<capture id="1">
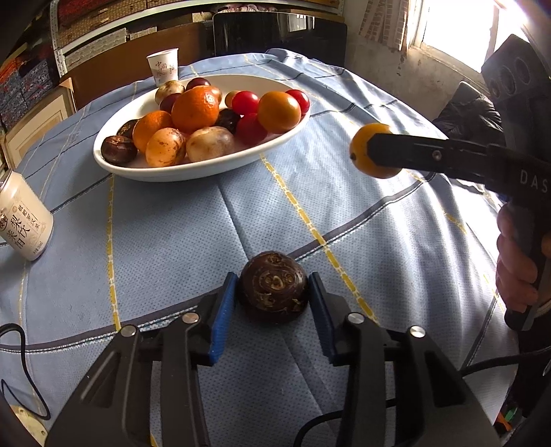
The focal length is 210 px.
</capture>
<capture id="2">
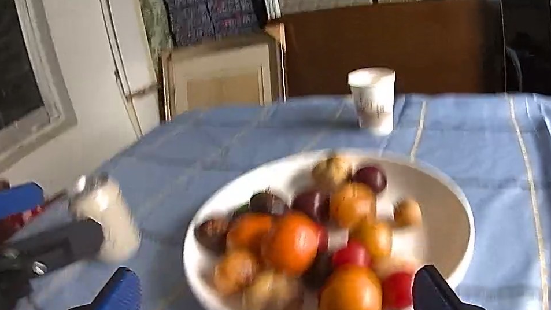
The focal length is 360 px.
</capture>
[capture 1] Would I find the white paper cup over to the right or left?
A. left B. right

A.

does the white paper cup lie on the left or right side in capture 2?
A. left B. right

B.

